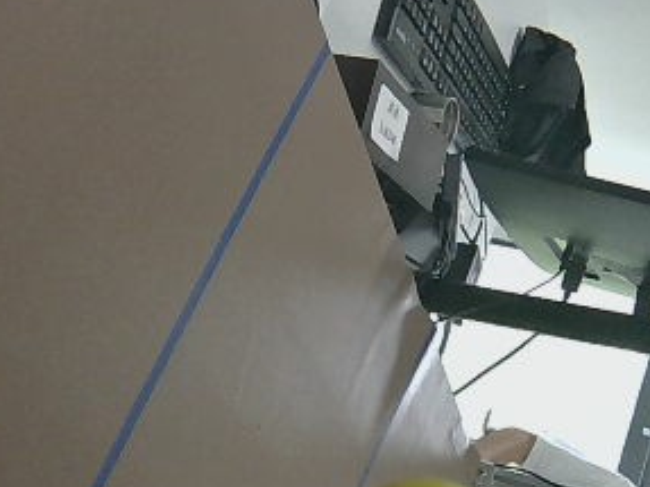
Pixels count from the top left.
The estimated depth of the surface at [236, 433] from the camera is 28.8 inches.
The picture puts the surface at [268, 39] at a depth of 26.5 inches.
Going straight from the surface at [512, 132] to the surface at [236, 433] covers 33.7 inches.
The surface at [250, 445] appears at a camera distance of 29.8 inches.
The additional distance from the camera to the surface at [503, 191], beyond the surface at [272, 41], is 13.6 inches.
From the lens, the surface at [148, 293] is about 23.7 inches away.
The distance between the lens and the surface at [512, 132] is 57.9 inches.
